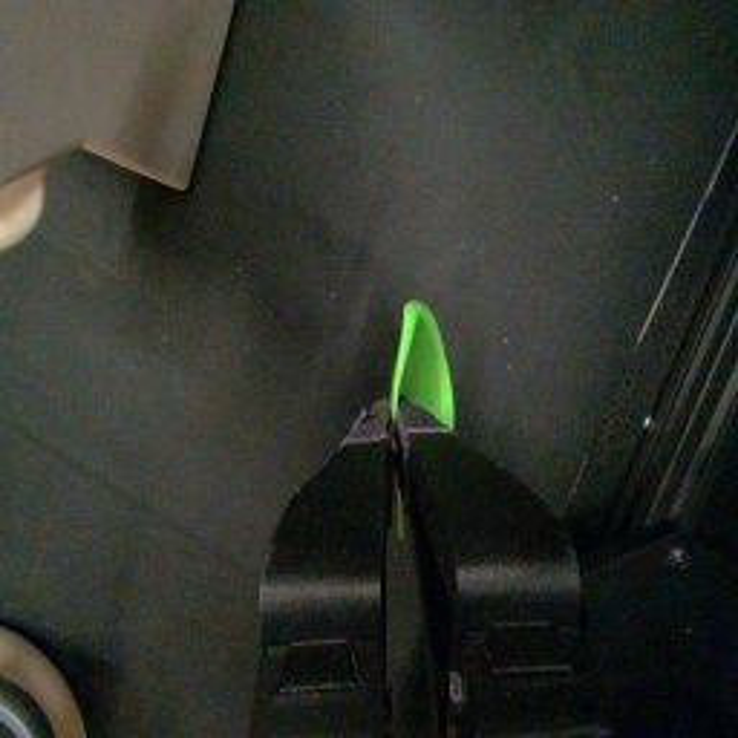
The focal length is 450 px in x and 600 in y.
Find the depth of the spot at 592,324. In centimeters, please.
Approx. 18.6 cm.
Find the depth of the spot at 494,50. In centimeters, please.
Approx. 17.8 cm.
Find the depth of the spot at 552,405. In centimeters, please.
Approx. 18.9 cm.
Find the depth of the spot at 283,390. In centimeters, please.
Approx. 19.4 cm.
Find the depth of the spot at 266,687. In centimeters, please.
Approx. 6.9 cm.
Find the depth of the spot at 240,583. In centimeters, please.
Approx. 20.3 cm.
